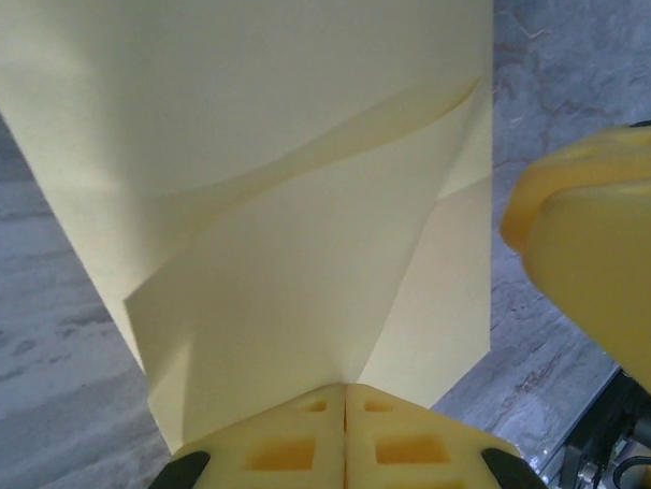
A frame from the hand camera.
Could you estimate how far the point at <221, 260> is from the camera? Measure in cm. 6.9 cm
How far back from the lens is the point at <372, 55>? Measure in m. 0.079 m
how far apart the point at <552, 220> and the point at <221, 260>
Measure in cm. 5.2 cm
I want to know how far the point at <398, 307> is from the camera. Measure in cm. 10.1 cm
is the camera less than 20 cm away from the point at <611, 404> no
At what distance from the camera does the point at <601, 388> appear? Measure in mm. 282 mm
